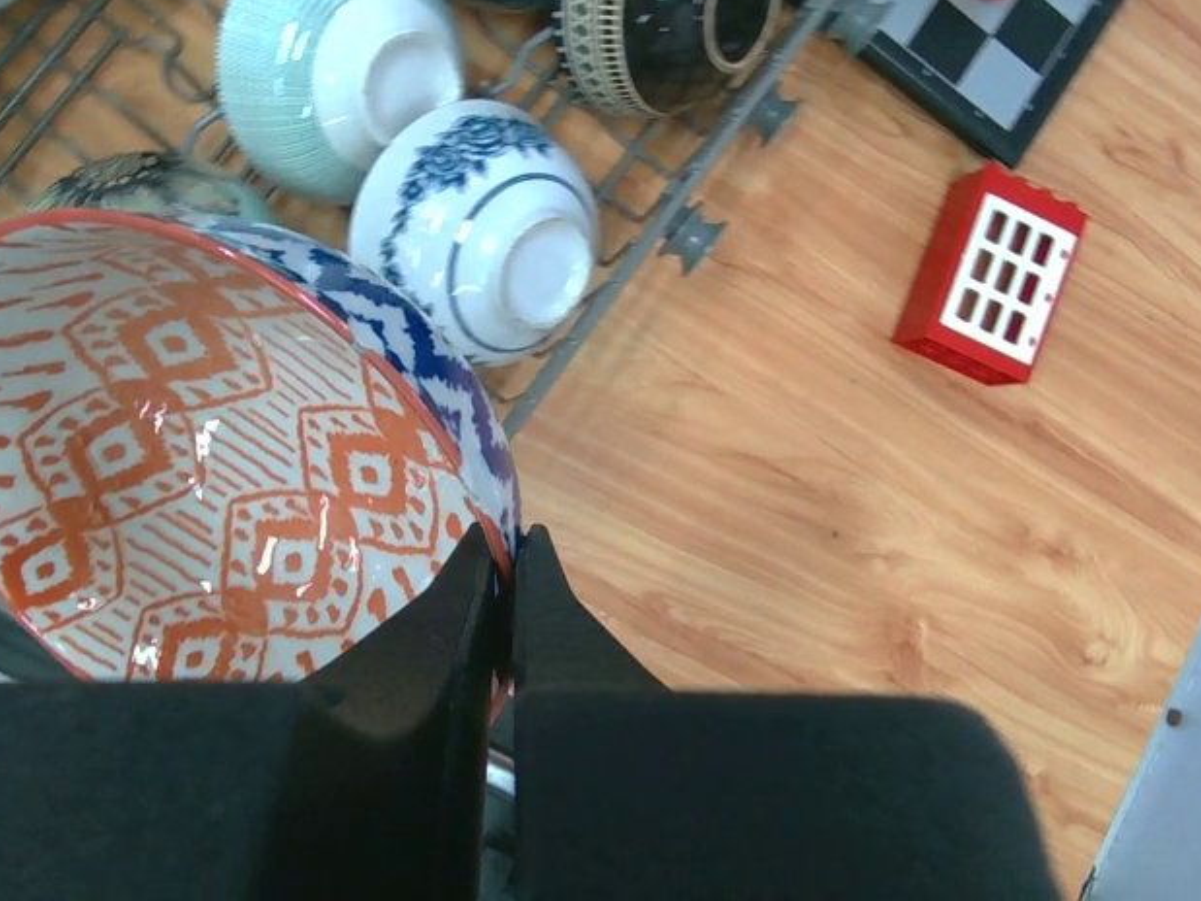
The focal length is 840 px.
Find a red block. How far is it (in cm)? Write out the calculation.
Pixel: (990, 270)
Edges: (956, 370), (1028, 184)
Size in pixels = √((1028 − 956)² + (370 − 184)²) = 199 px
True size ≈ 10.1 cm
Distance = focal length × true size ÷ size in pixels = 840 × 10.1 ÷ 199 = 42.6 cm
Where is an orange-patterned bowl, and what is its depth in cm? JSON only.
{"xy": [194, 474], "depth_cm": 18.2}
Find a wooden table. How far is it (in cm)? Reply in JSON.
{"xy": [893, 513], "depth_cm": 45.0}
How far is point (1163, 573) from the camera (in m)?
0.473
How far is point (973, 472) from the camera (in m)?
0.457
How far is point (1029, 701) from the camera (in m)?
0.460
